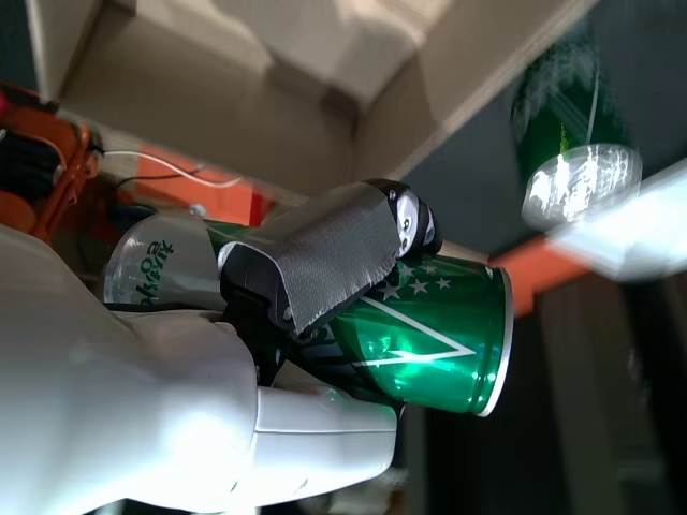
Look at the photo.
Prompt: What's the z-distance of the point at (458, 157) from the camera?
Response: The camera is 341 mm from the point at (458, 157).

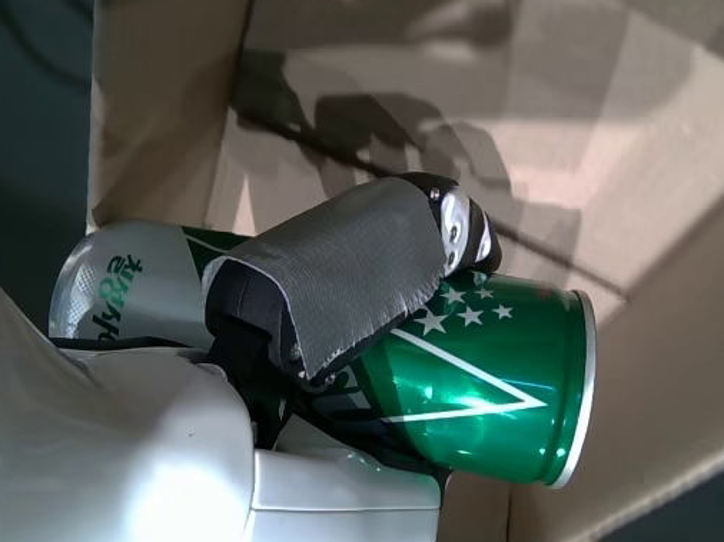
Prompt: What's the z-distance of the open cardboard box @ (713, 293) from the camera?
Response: The camera is 193 mm from the open cardboard box @ (713, 293).

